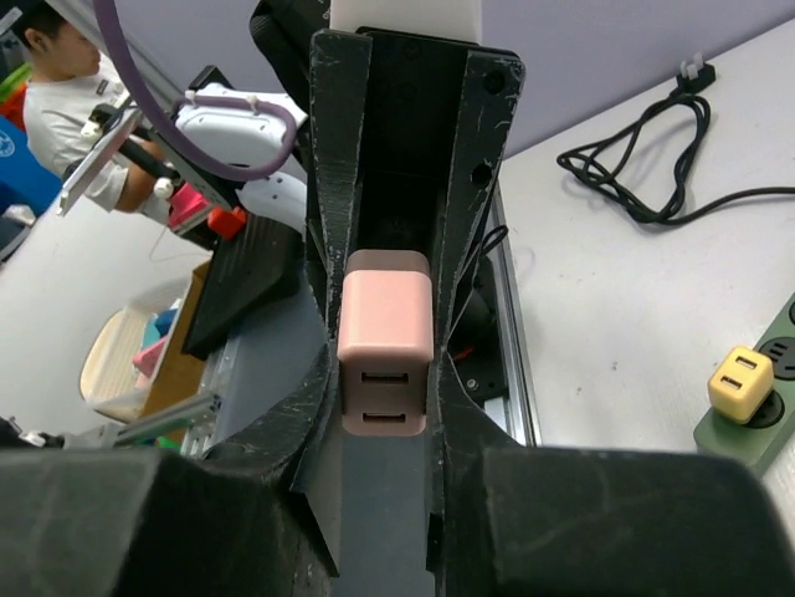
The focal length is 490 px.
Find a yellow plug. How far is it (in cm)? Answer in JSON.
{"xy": [740, 384], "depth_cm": 33.1}
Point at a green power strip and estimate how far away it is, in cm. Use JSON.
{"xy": [754, 442], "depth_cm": 35.0}
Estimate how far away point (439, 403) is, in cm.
9.5
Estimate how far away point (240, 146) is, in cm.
41.1
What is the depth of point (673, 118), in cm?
60.5
